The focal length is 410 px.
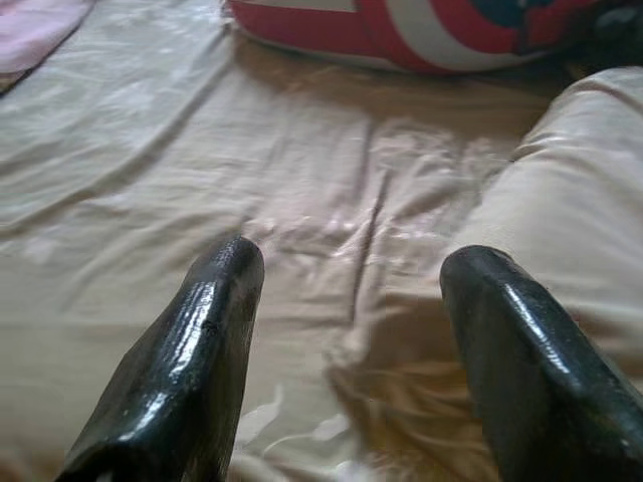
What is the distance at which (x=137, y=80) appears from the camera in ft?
2.099

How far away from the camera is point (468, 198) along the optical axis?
0.518 m

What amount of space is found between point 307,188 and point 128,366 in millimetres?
450

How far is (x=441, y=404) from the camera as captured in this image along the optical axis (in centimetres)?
31.6

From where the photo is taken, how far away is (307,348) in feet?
1.189

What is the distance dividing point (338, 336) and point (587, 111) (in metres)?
0.419

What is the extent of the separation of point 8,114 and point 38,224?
0.765 feet

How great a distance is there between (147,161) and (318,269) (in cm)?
27.4

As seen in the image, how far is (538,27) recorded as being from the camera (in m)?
0.604

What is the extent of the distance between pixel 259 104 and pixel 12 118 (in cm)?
33.7

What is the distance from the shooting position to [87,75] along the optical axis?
64.0cm

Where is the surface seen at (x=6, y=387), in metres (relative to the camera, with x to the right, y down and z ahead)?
(-0.256, 0.117, 0.327)

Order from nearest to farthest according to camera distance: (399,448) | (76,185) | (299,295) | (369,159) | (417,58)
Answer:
(399,448), (299,295), (76,185), (369,159), (417,58)

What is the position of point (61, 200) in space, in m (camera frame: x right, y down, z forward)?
(-0.298, -0.048, 0.460)

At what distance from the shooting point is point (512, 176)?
406mm

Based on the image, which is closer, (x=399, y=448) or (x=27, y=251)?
(x=399, y=448)

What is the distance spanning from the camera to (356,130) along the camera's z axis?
595 mm

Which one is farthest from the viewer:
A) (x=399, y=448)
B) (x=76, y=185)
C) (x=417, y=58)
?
(x=417, y=58)

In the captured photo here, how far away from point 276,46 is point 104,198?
42.3 cm

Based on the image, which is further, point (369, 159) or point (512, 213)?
point (369, 159)

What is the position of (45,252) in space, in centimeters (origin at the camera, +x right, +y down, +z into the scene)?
(-28.4, 1.1, 41.4)

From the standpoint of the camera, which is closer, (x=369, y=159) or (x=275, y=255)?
(x=275, y=255)

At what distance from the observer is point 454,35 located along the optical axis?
23.78 inches
